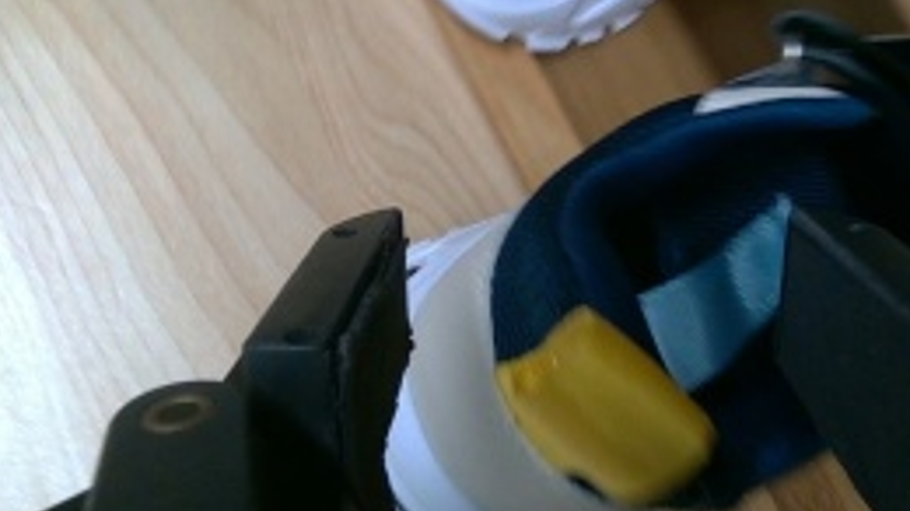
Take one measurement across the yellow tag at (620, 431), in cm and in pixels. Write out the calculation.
True size: about 3.0 cm
Opposite edges: (536, 347), (677, 488)
Size in pixels = sqrt((677 - 536)^2 + (488 - 347)^2) = 199 px
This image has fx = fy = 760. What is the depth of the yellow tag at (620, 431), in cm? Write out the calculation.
Distance from the camera = focal length * true size / size in pixels = 760 * 3.0 / 199 = 11.5 cm
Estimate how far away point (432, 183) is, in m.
0.225
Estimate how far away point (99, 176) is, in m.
0.202
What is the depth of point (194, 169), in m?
0.209
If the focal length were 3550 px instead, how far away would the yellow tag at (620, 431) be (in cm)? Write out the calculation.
Distance from the camera = focal length * true size / size in pixels = 3550 * 3.0 / 199 = 53.5 cm
